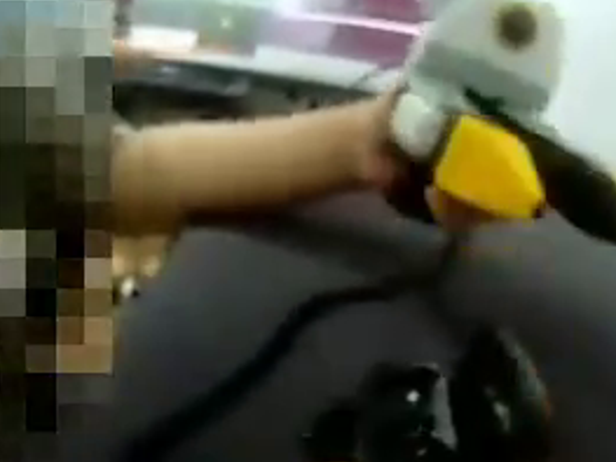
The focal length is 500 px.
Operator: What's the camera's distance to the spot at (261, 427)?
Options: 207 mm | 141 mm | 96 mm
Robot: 141 mm
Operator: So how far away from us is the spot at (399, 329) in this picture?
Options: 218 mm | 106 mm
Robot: 218 mm
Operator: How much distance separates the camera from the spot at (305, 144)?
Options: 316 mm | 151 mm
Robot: 316 mm
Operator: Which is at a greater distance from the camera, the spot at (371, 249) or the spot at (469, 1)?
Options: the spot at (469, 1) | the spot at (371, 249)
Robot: the spot at (371, 249)
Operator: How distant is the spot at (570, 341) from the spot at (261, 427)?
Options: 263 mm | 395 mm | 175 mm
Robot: 175 mm
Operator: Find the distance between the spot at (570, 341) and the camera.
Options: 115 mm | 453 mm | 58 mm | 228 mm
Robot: 228 mm
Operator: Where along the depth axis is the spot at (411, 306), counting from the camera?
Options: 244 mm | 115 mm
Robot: 244 mm
